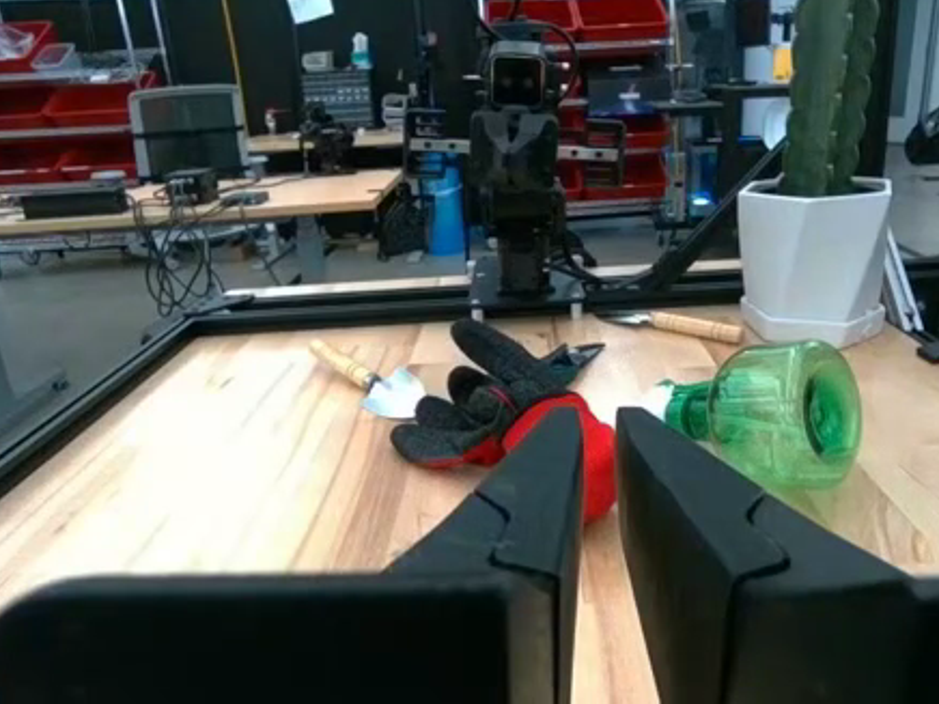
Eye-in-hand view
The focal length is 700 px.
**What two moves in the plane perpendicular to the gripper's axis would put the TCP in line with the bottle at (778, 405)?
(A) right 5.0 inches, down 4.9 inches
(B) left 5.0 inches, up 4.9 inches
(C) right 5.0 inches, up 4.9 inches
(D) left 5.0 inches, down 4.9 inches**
(A)

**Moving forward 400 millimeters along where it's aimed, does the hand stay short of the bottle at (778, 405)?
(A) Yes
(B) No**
(B)

